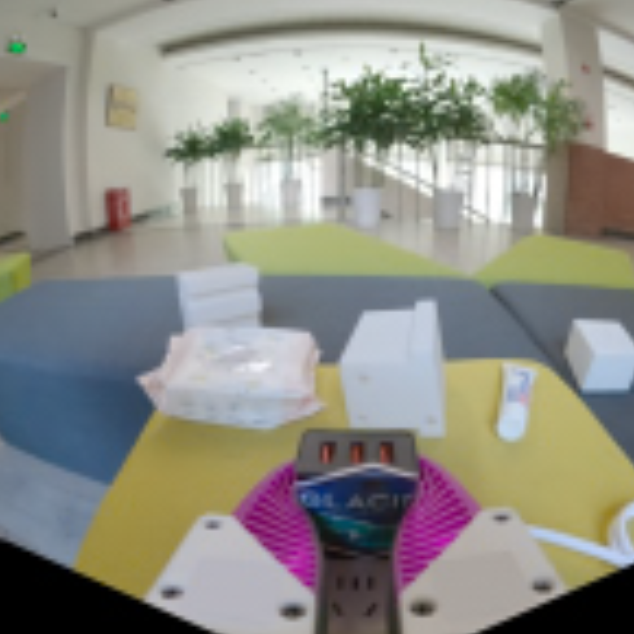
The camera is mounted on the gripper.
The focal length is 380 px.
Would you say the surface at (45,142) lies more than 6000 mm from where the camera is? no
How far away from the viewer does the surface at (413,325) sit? ~30.8 cm
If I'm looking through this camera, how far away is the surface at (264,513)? ~10.6 cm
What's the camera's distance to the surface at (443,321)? ~61.0 cm
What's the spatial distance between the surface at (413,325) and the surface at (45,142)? ~511.2 cm
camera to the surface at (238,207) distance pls ~561.4 cm
